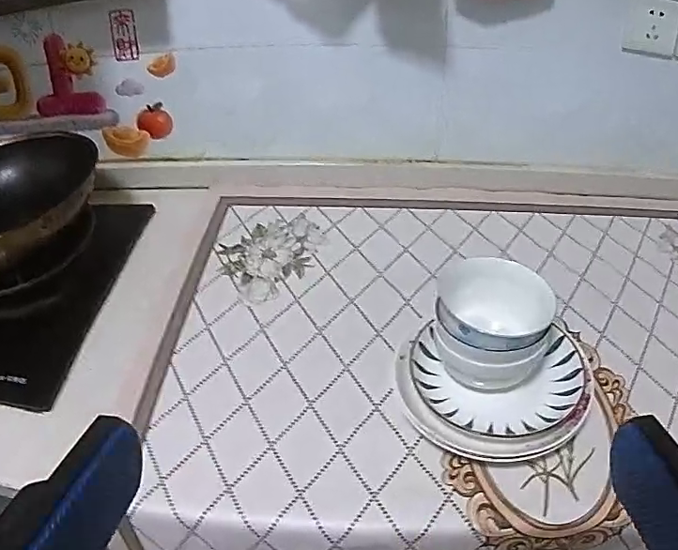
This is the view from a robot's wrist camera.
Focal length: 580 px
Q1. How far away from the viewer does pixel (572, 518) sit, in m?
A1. 0.467 m

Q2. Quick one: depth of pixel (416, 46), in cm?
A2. 75.9 cm

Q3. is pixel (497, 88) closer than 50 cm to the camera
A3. no

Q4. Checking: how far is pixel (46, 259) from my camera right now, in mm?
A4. 664 mm

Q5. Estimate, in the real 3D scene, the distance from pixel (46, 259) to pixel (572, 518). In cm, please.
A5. 65.9 cm

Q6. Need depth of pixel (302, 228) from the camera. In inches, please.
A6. 32.7 in

